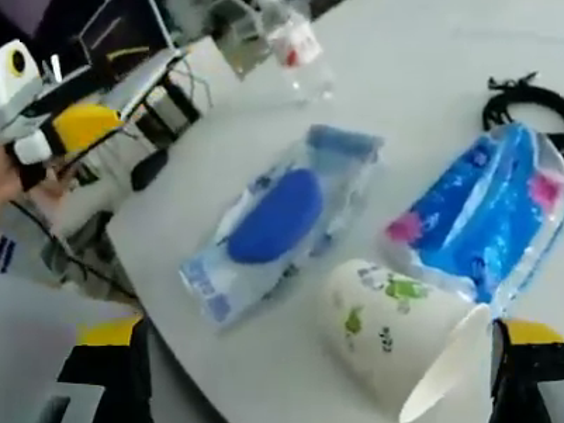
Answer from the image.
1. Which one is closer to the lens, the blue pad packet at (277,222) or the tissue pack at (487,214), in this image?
tissue pack
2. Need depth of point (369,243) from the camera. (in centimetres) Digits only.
21.6
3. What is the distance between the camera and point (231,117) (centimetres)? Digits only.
50.6
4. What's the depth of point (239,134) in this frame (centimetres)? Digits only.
44.2
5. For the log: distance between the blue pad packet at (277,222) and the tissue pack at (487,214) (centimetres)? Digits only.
17.1
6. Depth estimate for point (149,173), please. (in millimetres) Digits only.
512
